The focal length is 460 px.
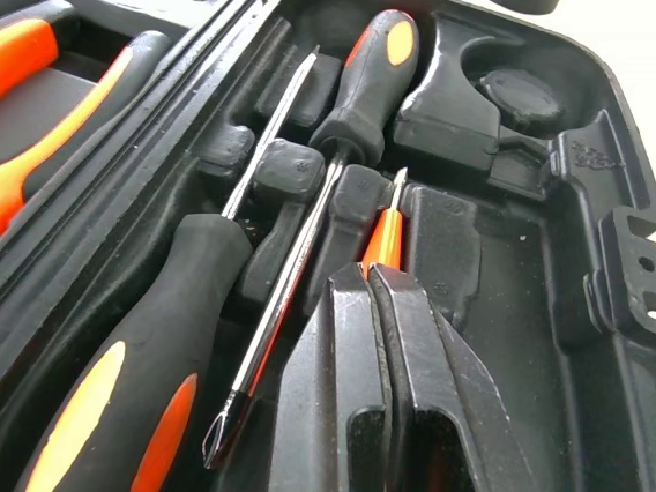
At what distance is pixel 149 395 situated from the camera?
83mm

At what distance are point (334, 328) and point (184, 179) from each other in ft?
0.233

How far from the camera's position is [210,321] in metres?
0.099

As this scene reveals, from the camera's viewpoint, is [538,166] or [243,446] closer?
[243,446]

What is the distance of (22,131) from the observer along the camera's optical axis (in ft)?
0.411

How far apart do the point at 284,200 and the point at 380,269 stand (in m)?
0.041

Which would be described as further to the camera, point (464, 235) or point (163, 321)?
point (464, 235)

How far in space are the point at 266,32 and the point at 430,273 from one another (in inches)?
4.34

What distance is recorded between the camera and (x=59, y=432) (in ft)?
0.254

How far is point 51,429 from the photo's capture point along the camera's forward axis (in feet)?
0.260

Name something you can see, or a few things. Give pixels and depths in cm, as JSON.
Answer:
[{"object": "red tester", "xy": [385, 237], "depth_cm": 11.9}]

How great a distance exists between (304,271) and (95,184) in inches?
2.13

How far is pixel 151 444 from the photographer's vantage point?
8.1cm

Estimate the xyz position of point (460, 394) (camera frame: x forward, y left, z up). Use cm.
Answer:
(6.0, -1.8, -2.0)

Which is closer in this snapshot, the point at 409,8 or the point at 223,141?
the point at 223,141

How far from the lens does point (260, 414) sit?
0.093 meters

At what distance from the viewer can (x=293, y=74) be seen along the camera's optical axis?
16.7cm

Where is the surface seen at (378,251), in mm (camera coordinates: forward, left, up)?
(116, -13, -1)
